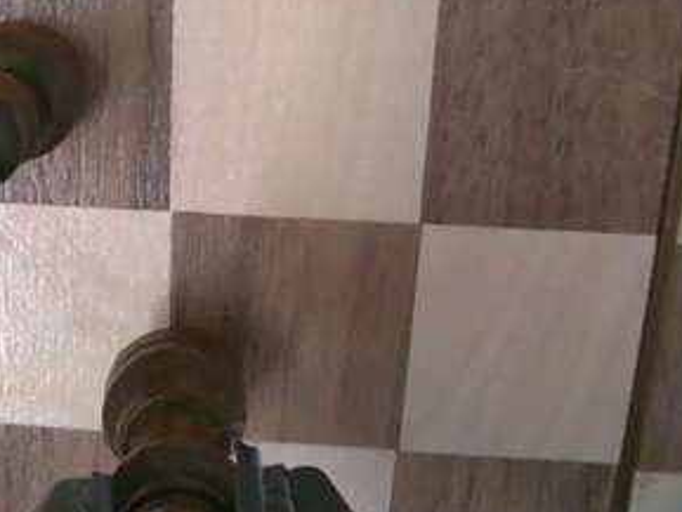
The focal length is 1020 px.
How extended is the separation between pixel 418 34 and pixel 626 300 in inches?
1.63

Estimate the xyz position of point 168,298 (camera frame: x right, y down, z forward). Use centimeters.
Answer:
(-2.2, 0.5, 12.6)

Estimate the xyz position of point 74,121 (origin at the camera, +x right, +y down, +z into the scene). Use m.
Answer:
(-0.031, -0.016, 0.115)

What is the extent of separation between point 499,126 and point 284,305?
3.3 centimetres

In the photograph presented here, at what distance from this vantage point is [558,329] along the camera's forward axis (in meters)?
0.130

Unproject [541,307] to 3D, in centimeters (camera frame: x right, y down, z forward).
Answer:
(2.4, 0.6, 12.9)

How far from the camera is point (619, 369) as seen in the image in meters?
0.133

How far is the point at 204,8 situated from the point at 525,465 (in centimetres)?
7.1

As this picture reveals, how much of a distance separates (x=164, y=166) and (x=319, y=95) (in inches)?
0.80

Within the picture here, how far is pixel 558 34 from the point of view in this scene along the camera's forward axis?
11.7cm

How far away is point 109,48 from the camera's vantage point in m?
0.114

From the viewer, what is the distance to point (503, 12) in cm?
11.6

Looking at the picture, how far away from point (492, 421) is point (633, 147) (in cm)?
3.8

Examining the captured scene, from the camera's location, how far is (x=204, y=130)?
11.8 centimetres

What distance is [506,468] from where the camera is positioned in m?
0.137

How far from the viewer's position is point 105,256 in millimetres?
123

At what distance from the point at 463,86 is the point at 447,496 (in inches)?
2.12

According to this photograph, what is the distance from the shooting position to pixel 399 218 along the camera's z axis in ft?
0.406
